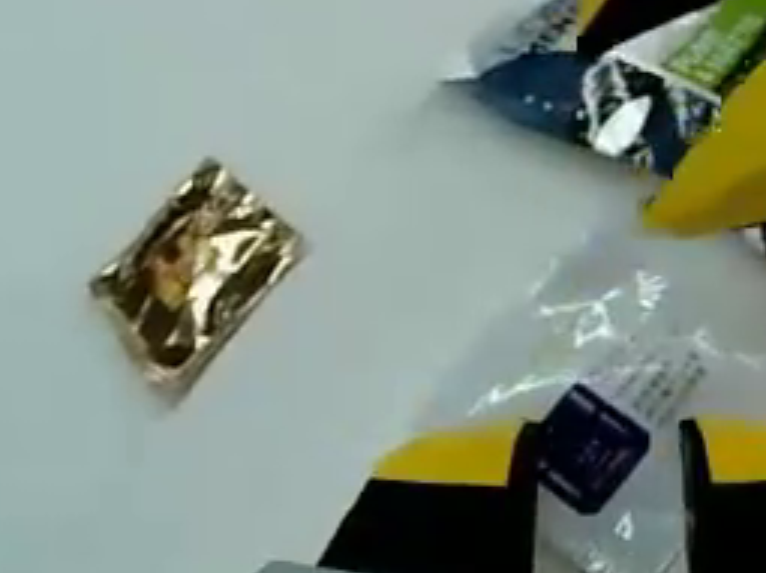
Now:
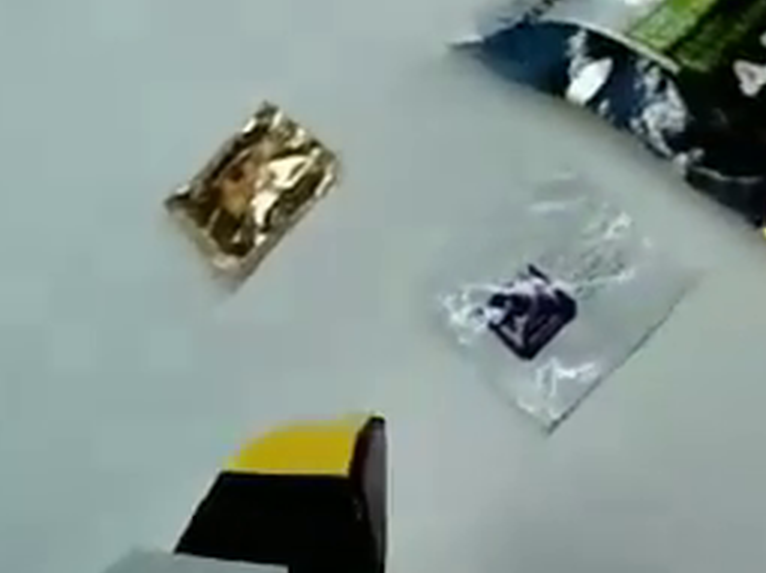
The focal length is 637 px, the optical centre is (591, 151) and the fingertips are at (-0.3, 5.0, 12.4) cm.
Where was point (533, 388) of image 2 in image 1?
[602, 551]
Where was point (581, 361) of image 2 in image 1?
[663, 514]
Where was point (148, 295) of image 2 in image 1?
[71, 412]
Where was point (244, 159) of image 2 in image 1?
[180, 232]
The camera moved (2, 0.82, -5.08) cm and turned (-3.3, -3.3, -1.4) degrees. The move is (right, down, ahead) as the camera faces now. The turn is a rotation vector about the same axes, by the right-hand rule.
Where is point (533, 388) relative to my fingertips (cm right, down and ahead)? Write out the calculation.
In image 1: (602, 551)
Lens distortion: too large to triangulate
Depth by eye ≈ 16.5 cm
Right of the camera ≈ -1.6 cm
Down from the camera ≈ 6.5 cm
From the fingertips = (right, down, depth) − fingertips = (-1.6, 6.5, 16.5) − (-0.3, 5.0, 12.4) = (-1.3, 1.5, 4.1) cm
Between the fingers? no
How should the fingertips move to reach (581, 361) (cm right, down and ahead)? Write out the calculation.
In image 1: (663, 514)
Lens distortion: too large to triangulate
Depth by eye ≈ 16.8 cm
Right of the camera ≈ -0.3 cm
Down from the camera ≈ 5.8 cm
From the fingertips = (right, down, depth) − fingertips = (-0.3, 5.8, 16.8) − (-0.3, 5.0, 12.4) = (0.0, 0.8, 4.4) cm
Between the fingers? no
